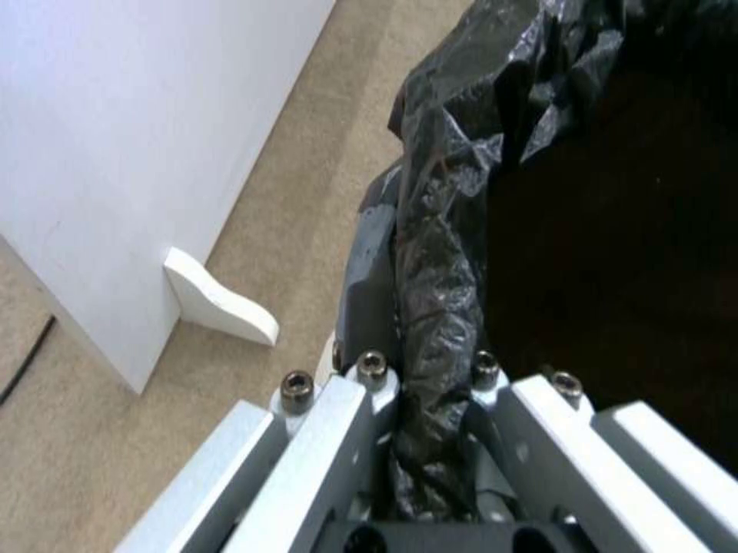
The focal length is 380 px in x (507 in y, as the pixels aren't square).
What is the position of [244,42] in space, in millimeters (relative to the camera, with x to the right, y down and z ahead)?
(-184, -263, 563)

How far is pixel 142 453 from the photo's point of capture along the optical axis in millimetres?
473

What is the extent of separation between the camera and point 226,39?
1.680 ft

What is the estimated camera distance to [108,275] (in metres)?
0.387

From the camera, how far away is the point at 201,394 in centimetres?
51.2

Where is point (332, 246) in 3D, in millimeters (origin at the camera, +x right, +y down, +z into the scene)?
(-60, -39, 640)

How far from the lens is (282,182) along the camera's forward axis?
687 millimetres

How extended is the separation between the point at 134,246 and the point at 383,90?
1.920ft

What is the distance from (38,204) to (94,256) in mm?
72

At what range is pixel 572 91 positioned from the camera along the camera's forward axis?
0.128 m

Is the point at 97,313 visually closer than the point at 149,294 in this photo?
Yes

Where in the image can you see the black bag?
(439,293)

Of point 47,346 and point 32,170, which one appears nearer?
point 32,170

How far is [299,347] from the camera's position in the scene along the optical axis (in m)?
0.555

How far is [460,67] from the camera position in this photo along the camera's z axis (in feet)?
0.367

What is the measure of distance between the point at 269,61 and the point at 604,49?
0.631 m

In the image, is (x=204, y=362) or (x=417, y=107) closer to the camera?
(x=417, y=107)

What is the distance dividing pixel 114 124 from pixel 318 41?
0.624 meters
